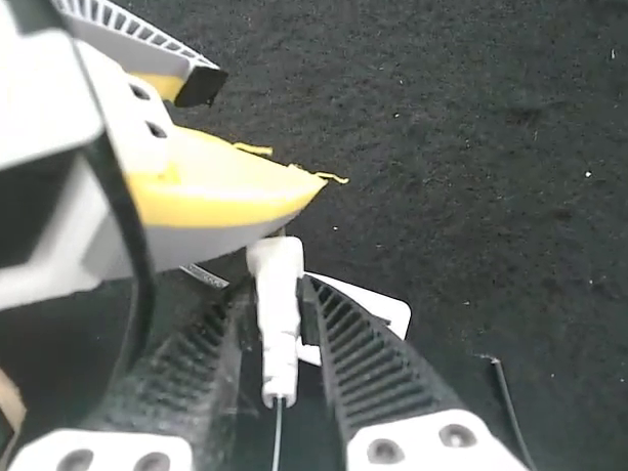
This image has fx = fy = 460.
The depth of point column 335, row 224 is 7.4 in.
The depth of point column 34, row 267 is 2.7 in.
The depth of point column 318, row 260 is 7.3 in.
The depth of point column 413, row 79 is 8.1 in.
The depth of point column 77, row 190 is 2.5 in.
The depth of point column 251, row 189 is 3.7 in.
